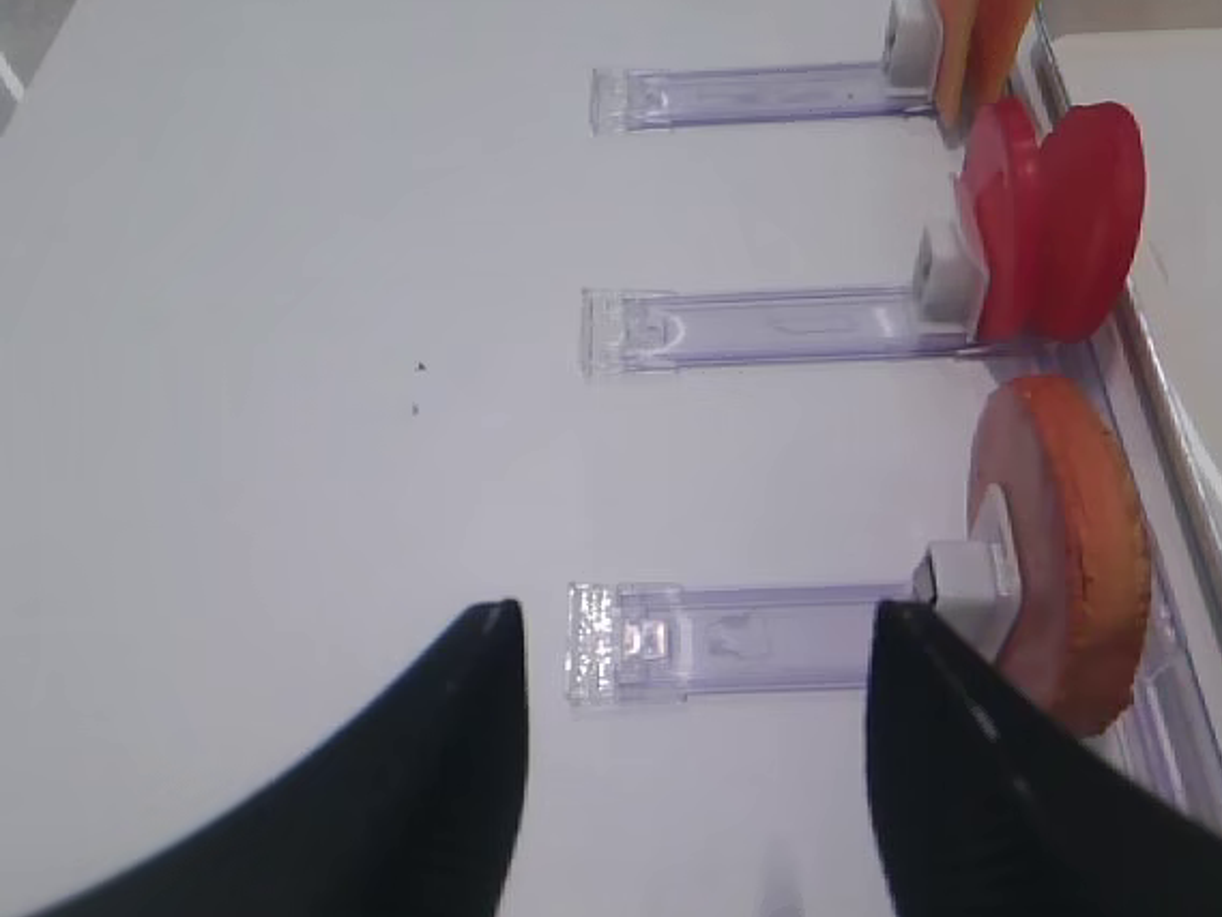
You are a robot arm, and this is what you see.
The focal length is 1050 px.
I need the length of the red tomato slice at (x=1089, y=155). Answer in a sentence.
The span of the red tomato slice at (x=1089, y=155) along its longest direction is 7.5 cm.

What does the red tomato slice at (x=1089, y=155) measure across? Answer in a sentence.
To grasp the red tomato slice at (x=1089, y=155), the gripper must open about 2.9 cm.

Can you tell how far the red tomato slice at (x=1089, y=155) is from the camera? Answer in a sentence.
The picture puts the red tomato slice at (x=1089, y=155) at a depth of 33.2 cm.

